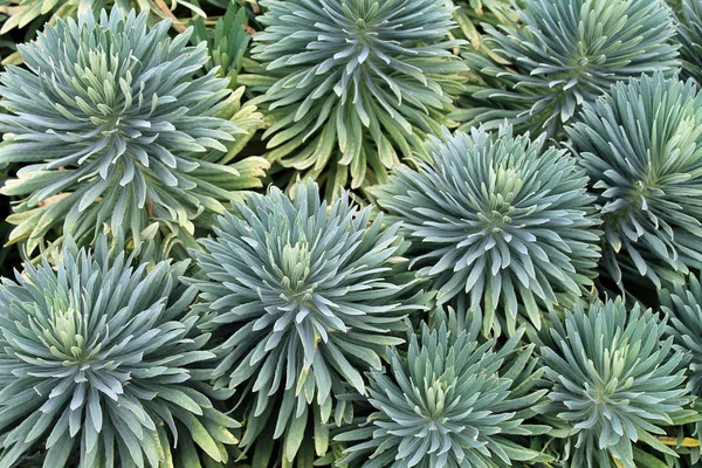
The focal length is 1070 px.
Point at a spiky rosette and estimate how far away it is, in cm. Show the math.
Location: (301, 307)
Edges: (284, 454), (317, 187)
Size in pixels = √((317 − 284)² + (454 − 187)²) = 269 px
Physical size ≈ 18.0 cm
Distance from the camera = focal length × physical size / size in pixels = 1070 × 18.0 / 269 = 71.6 cm
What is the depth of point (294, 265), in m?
0.69
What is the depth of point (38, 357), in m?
0.68
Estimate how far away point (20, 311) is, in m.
0.69
